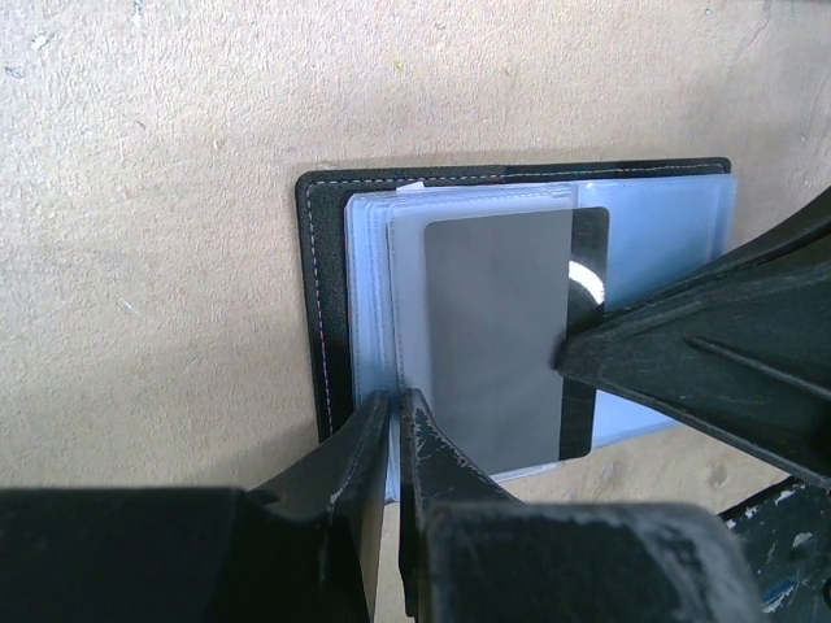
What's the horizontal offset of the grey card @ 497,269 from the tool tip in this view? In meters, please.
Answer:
0.031 m right
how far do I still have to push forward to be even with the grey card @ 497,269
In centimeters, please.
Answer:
2.9 cm
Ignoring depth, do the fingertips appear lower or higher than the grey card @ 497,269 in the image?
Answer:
lower
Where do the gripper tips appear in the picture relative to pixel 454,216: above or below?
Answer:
below
